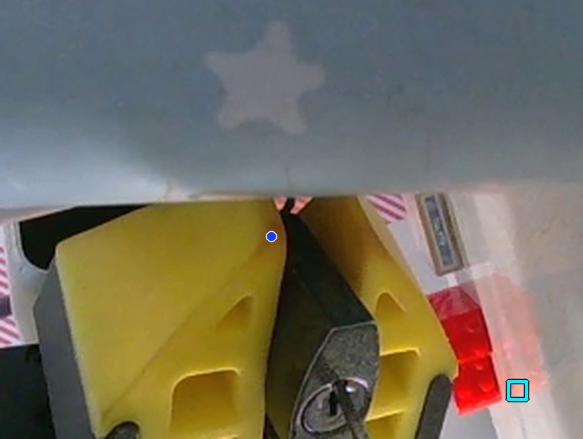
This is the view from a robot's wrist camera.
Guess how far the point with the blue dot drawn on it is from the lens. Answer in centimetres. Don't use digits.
Eleven centimetres

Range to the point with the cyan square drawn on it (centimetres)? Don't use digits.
Forty-four centimetres

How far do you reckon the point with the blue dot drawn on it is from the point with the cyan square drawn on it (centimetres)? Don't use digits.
Thirty-seven centimetres

